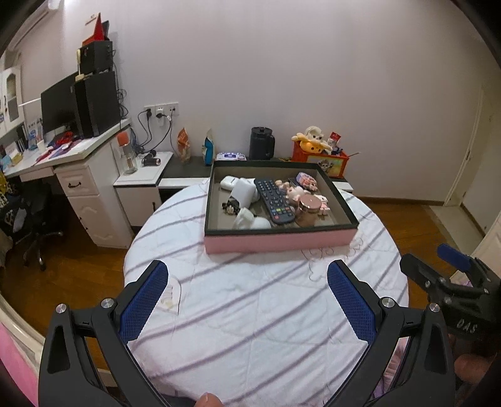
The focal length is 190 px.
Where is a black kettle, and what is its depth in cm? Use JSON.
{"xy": [261, 149], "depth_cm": 112.2}
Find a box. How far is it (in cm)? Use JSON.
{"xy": [336, 228], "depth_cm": 31.1}
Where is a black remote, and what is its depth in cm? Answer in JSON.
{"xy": [281, 212], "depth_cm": 34.7}
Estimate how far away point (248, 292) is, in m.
0.27
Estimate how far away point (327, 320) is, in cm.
23.1
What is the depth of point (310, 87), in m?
1.01
